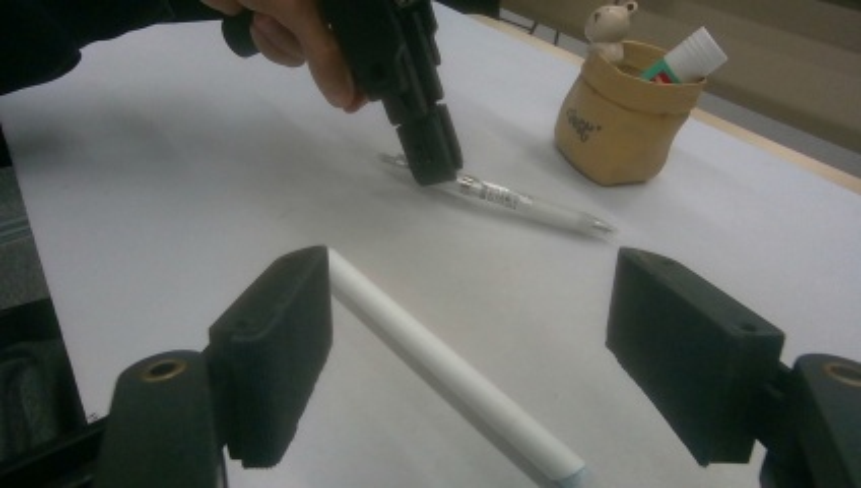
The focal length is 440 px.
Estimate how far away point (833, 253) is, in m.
0.292
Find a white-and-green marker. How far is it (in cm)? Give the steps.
Pixel: (687, 55)
Edges: (672, 50), (694, 80)
Size in pixels = √((694 - 672)² + (80 - 50)²) = 37 px
Real size ≈ 2.3 cm
Distance = focal length × real size / size in pixels = 440 × 2.3 / 37 = 27.4 cm
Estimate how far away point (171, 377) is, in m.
0.061
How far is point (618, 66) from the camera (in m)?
0.324
